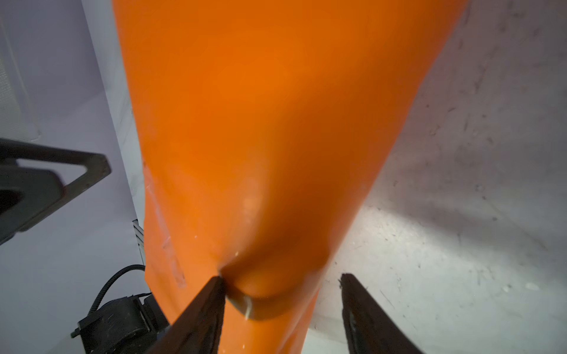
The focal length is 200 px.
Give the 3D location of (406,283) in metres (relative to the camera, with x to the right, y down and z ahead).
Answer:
(0.078, 0.065, 0.123)

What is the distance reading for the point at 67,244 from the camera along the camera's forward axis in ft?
1.61

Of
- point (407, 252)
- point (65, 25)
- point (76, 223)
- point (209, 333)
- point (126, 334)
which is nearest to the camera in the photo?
point (209, 333)

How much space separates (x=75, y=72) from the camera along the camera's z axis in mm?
452

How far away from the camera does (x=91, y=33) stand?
42.8 centimetres

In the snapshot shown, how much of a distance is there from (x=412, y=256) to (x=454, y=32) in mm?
107

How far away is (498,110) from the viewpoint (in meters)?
0.08

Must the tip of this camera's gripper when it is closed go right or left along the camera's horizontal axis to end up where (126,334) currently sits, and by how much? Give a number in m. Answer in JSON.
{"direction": "left", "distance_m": 0.224}

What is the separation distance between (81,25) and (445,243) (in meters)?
0.72

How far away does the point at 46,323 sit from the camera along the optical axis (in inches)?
19.19

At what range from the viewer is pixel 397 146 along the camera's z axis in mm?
109

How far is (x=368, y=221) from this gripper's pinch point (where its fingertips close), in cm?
7.1

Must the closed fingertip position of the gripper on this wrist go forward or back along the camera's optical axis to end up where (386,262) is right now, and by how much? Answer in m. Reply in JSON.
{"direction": "forward", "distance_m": 0.034}

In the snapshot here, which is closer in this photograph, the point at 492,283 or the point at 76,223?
the point at 492,283

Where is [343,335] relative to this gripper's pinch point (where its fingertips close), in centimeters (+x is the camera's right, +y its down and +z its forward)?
(5.3, 7.7, 7.1)

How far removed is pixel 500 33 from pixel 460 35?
0.040ft

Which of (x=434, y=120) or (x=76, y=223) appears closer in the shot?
(x=434, y=120)

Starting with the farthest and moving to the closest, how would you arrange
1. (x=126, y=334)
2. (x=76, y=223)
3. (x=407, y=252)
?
(x=76, y=223) → (x=126, y=334) → (x=407, y=252)

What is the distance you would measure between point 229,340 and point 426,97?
156 millimetres

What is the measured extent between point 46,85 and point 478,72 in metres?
0.69

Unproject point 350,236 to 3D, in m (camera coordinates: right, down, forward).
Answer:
(0.049, 0.043, 0.140)

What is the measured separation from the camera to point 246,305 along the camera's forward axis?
0.10 meters

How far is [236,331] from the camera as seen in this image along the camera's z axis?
10.4 cm

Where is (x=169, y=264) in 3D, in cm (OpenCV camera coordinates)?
(-7.7, 6.1, 13.8)

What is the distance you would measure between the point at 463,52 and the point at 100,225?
0.73m

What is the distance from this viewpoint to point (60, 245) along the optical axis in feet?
1.57

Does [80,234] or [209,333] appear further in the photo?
[80,234]
